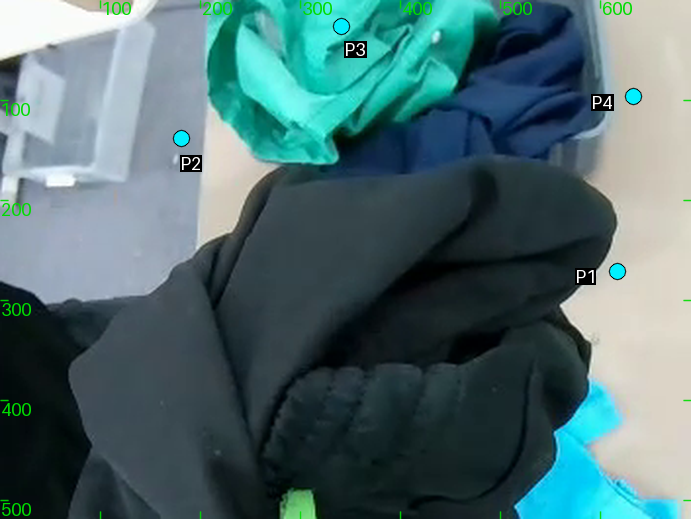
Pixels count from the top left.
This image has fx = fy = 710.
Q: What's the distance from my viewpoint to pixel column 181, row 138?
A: Estimated at 1841 mm.
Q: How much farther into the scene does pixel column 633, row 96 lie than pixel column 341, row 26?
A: 123 mm behind.
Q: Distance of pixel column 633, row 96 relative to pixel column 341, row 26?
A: My estimate is 303 mm.
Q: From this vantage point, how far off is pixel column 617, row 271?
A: It's about 610 mm away.
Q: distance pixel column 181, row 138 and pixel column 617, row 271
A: Straight line: 1444 mm.
